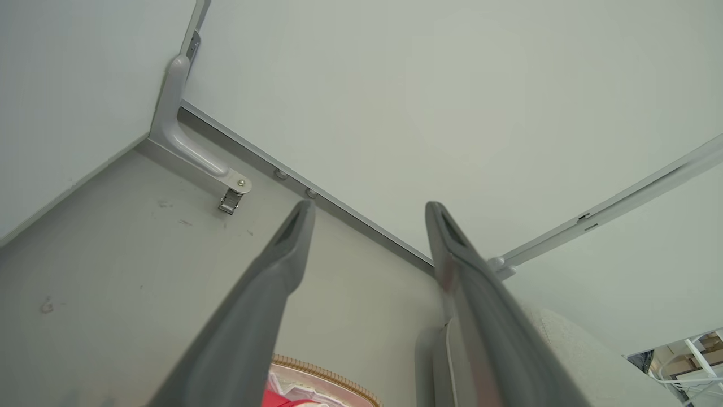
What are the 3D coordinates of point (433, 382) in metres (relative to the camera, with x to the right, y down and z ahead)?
(0.182, 0.481, 0.689)

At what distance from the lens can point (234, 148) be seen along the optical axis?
28.32 inches

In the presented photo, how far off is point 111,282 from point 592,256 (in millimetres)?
1154

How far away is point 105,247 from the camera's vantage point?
0.424m

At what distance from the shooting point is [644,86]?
496mm

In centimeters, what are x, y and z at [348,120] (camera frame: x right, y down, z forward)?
(-2.9, -16.0, 59.5)

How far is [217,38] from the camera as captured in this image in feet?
1.669

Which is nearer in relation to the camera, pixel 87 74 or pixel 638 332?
pixel 87 74

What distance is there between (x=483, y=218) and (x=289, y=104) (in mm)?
572

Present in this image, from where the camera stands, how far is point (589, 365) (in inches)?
19.60

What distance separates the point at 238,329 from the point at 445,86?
0.563 m

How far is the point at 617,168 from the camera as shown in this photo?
618mm

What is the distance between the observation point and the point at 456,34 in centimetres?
47.3

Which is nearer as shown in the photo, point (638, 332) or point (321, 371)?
point (321, 371)

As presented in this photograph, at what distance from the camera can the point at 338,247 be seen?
0.759 metres

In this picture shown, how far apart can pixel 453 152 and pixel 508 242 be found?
1.201 ft

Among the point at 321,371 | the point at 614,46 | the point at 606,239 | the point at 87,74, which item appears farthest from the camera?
the point at 606,239

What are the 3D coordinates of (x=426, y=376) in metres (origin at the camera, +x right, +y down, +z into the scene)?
(0.163, 0.464, 0.687)

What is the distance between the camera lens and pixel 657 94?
0.502 m

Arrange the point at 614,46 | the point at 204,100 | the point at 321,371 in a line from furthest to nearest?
the point at 204,100, the point at 614,46, the point at 321,371

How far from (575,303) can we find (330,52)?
1.152 m

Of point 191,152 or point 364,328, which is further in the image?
point 364,328

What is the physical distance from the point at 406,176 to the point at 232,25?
47.3 centimetres
